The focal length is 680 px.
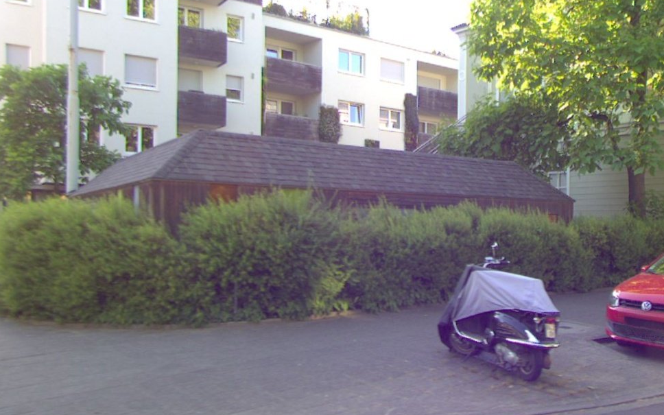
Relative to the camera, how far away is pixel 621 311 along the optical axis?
8045mm

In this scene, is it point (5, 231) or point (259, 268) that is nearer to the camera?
point (259, 268)

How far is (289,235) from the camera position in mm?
9834

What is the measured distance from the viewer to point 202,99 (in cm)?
3148

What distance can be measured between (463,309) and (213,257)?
3799 mm

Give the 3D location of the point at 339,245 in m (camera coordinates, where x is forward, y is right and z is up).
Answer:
(10.29, 0.13, -0.55)

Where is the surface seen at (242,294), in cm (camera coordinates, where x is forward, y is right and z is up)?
(981, -125, -119)

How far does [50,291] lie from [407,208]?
223 inches

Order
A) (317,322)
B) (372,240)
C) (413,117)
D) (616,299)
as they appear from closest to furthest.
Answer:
(616,299) → (317,322) → (372,240) → (413,117)

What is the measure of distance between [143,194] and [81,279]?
5.60 feet

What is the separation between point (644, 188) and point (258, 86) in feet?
68.3

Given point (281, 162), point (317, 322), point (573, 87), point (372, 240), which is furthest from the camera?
point (573, 87)

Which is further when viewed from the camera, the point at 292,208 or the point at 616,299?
the point at 292,208

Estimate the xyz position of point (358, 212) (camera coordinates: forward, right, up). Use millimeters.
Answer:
(12313, 489, -97)

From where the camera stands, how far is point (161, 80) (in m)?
30.7

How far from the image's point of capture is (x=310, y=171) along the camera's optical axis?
12264 mm

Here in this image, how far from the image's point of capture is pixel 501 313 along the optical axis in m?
6.76

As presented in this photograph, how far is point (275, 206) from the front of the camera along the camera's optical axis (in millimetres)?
10163

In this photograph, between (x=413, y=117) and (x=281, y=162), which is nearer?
(x=281, y=162)

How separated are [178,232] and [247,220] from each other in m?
1.46

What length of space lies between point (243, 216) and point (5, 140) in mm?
15538

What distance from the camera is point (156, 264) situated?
975cm

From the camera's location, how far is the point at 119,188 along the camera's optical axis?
12.7 m
